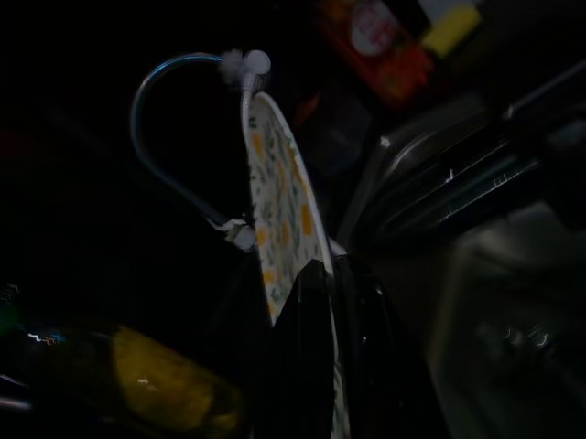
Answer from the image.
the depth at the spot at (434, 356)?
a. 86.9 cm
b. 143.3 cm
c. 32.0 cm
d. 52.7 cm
d
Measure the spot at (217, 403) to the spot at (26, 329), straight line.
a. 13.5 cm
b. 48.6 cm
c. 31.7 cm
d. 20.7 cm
d
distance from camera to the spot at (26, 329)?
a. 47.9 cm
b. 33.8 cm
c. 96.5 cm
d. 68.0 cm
b
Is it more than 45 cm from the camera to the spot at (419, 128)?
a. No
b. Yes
b
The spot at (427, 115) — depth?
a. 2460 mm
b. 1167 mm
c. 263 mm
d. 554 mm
d
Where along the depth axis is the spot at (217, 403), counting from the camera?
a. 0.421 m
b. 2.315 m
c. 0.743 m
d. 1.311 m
a
